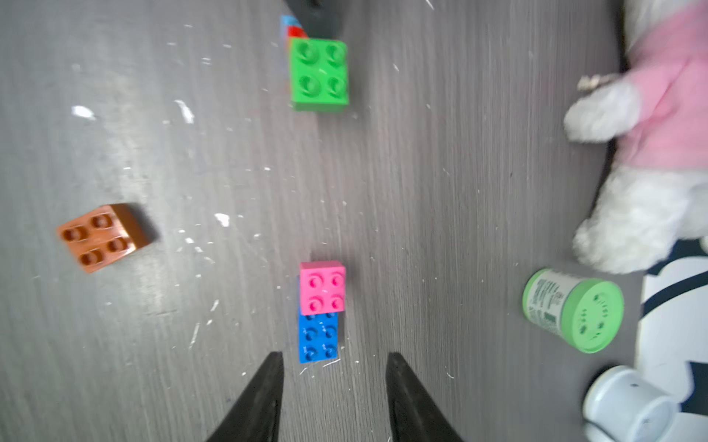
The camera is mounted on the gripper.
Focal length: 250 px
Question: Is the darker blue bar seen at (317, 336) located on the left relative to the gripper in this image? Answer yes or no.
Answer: yes

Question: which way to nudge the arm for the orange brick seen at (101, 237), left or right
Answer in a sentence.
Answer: From the hand's current position, the orange brick seen at (101, 237) is to the left.

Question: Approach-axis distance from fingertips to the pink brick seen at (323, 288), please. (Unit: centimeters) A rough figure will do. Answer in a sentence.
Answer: Counting only the direction the gripper points, the pink brick seen at (323, 288) is ahead of the jaw tips by 8 centimeters.

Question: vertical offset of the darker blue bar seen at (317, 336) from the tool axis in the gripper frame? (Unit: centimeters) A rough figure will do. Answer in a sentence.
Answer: The up/down offset of the darker blue bar seen at (317, 336) from the tool axis, in the gripper frame, is 7 centimeters down.

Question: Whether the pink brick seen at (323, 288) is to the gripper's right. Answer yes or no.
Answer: no

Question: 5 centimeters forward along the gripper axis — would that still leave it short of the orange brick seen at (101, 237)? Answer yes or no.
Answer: yes

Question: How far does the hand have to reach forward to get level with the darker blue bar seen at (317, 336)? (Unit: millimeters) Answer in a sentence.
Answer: Along the tool axis, the darker blue bar seen at (317, 336) sits beyond the tool tip by 72 millimeters.

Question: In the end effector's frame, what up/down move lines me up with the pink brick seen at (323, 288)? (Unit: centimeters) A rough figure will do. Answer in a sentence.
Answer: The TCP, moving up or down in the gripper's own frame to center on the pink brick seen at (323, 288), needs to go 3 centimeters down.

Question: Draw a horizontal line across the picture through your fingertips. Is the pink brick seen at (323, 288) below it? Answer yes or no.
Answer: No.

